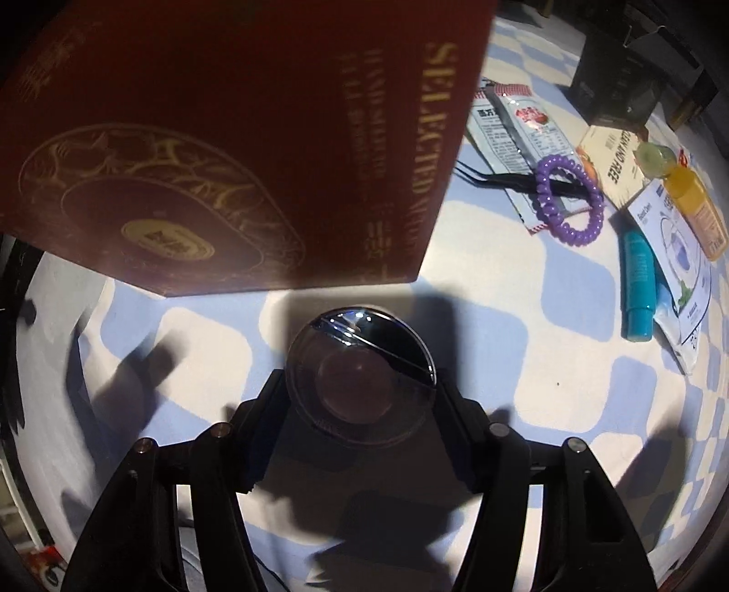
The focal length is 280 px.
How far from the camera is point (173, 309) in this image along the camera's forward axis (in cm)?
14.0

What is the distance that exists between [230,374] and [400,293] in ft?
0.302

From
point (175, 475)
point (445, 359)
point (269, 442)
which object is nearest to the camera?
point (175, 475)

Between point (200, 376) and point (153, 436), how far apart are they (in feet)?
0.193

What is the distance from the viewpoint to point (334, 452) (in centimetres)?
11.6

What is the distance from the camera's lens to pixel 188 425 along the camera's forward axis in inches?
4.96

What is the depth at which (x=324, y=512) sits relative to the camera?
0.361 feet

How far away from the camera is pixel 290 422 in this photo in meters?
0.120

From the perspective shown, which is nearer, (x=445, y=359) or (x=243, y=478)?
(x=243, y=478)

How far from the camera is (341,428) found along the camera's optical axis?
0.336ft

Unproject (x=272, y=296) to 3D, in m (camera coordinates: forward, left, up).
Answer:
(0.134, 0.041, 0.004)

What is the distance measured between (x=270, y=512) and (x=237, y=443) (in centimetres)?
7.9

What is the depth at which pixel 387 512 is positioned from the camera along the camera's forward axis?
10.7cm

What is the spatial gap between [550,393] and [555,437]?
0.025 m

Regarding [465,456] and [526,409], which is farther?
[526,409]

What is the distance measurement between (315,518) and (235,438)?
78 millimetres

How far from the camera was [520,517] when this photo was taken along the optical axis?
0.131 feet

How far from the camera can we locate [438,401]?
0.098 m

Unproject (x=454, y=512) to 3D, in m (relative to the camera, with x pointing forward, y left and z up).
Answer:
(0.104, -0.048, -0.101)

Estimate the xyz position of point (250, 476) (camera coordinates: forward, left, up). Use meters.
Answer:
(0.065, 0.030, -0.048)

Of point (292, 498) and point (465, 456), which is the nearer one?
point (465, 456)

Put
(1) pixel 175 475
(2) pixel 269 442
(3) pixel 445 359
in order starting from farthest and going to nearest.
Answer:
(3) pixel 445 359 > (2) pixel 269 442 > (1) pixel 175 475
